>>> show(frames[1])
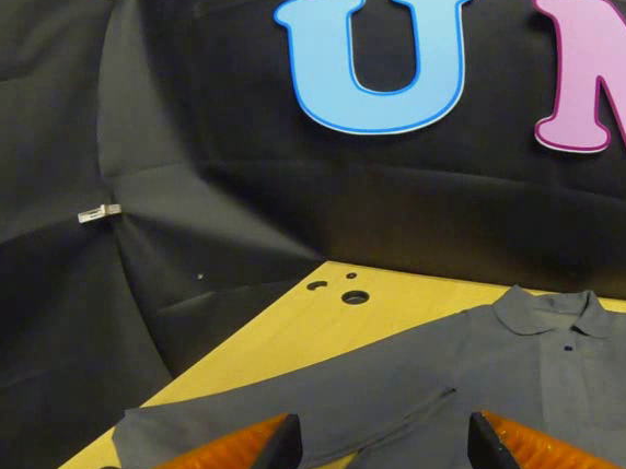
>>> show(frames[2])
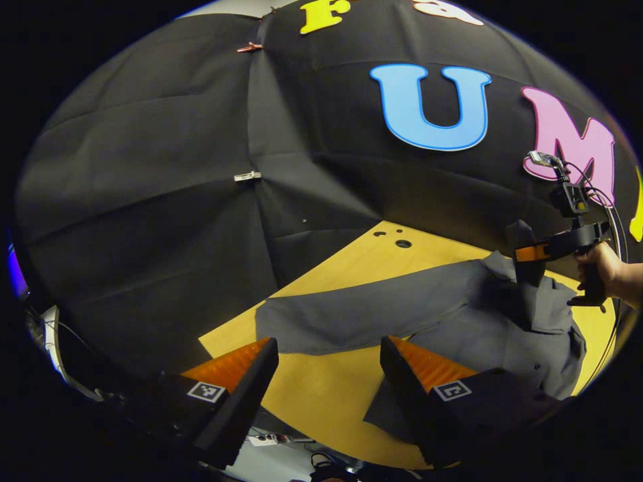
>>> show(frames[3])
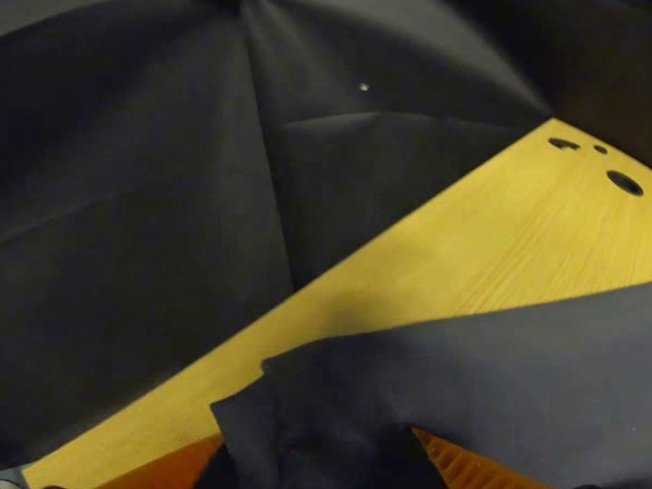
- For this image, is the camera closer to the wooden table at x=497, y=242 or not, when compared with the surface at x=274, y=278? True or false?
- true
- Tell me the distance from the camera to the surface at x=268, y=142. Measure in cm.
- about 50.1 centimetres
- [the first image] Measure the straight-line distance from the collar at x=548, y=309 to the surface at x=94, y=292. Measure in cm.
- about 91.6 centimetres
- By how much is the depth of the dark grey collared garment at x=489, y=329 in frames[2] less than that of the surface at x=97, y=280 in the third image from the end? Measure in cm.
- 39.4 centimetres
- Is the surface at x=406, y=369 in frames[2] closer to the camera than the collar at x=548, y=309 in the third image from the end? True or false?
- true
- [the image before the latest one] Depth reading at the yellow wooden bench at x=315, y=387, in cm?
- about 25.0 centimetres
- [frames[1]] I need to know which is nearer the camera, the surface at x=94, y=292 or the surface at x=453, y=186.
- the surface at x=453, y=186
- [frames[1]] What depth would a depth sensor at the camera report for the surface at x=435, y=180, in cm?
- about 54.6 centimetres
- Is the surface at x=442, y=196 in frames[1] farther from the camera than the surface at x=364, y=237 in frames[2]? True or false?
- false
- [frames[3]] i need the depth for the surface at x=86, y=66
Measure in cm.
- about 29.8 centimetres
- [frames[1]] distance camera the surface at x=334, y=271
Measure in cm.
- about 75.9 centimetres
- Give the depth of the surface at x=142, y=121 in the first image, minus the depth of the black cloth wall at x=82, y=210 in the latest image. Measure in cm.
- 32.9 centimetres
